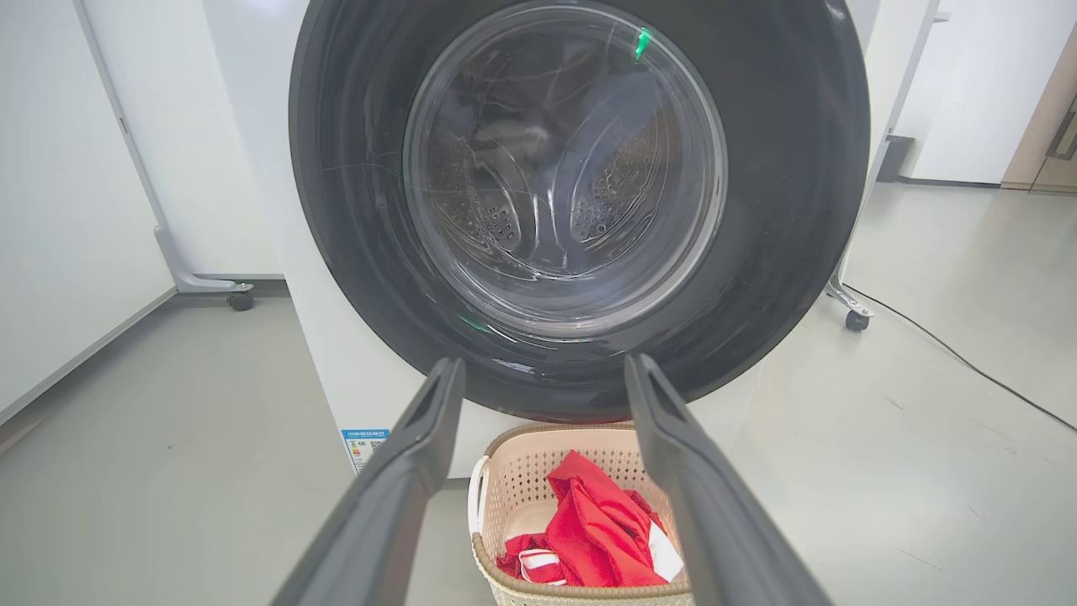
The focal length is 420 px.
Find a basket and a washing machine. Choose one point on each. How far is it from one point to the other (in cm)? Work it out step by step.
Basket: at (510, 493), depth ~ 54.0 cm
Washing machine: at (559, 173), depth ~ 44.2 cm
Difference across the image ~ 39.3 cm
Depth difference = 54.0 - 44.2 = 9.8 cm
Total distance = sqrt(difference across the image**2 + depth difference**2) = sqrt(39.3**2 + 9.8**2) = 40.5 cm
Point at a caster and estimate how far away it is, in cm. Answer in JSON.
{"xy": [854, 321], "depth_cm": 104.9}
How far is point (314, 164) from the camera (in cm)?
35.9
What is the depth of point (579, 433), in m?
0.542
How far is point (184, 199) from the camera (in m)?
0.950
